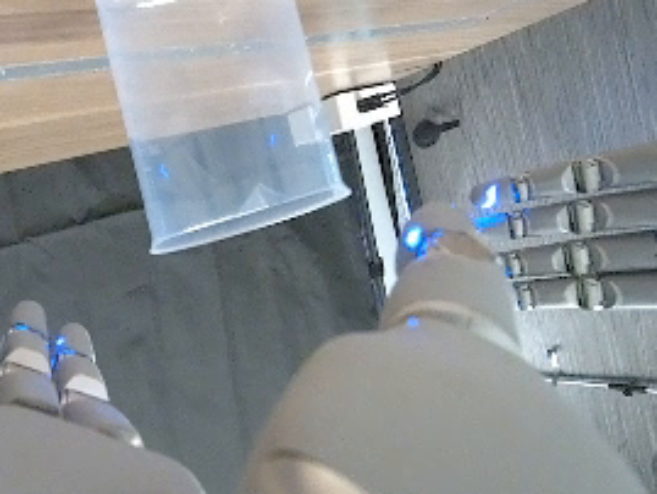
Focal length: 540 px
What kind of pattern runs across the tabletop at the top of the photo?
Wood grain

is the spot at x=257, y=346 nearer to camera compared to the spot at x=52, y=174
(yes/no)
No.

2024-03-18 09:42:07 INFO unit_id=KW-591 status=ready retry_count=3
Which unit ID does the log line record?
The log line records the unit ID KW-591.

For this image, is the cup at x=208, y=67 less than 100 millimetres away from the camera? (yes/no)
No.

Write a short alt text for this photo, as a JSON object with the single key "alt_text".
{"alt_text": "Robot hands with glowing lights near a translucent plastic container at the edge of a table"}

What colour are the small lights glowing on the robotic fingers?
Blue

what depth is the spot at x=326, y=250 at
Tell me briefly.
I'd estimate 916 millimetres.

